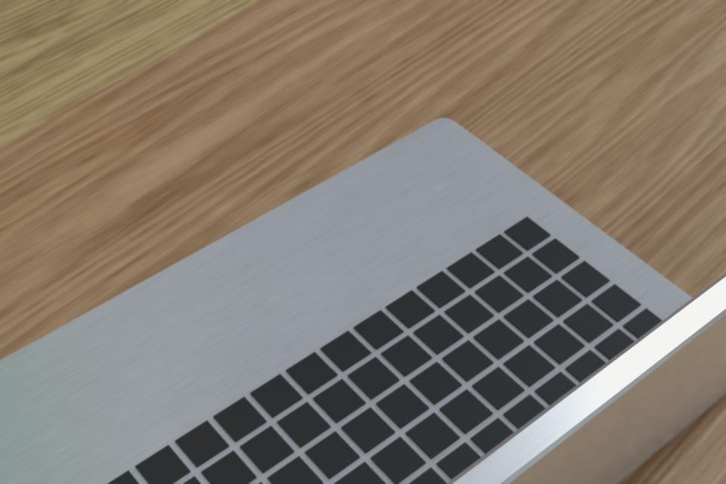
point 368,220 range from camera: 550 millimeters.
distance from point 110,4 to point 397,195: 1323 millimeters.
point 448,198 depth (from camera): 561 millimeters.
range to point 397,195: 562 millimeters.
